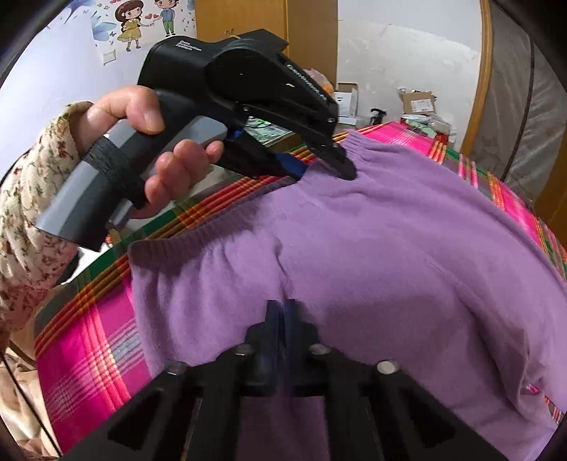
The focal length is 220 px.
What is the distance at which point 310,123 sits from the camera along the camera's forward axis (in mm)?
131

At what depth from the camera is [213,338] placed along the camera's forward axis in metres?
0.121

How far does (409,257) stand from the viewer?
0.482 ft

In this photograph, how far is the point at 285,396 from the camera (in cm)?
9.8

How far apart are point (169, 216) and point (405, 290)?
8.16 inches

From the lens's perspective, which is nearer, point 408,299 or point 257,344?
point 257,344

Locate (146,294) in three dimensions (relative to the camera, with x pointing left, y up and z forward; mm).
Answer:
(94, -32, 129)

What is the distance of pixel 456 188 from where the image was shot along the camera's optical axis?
179mm

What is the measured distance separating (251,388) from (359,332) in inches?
3.20

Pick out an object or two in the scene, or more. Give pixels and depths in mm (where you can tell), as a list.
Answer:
- purple fleece garment (372, 241): 158 mm
- floral sleeve (28, 212)

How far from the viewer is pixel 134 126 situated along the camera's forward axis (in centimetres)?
8.4

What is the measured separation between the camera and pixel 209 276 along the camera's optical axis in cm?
14.7

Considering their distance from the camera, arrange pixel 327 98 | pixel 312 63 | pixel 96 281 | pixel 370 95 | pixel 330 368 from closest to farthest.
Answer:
pixel 330 368 → pixel 327 98 → pixel 96 281 → pixel 312 63 → pixel 370 95

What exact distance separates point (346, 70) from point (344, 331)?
166.9 cm

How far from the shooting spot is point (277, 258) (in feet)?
0.496

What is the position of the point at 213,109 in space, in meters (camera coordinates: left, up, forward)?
(0.042, 0.086, 0.109)

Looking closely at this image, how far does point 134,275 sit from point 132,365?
0.068 metres

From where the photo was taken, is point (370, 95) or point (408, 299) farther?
point (370, 95)
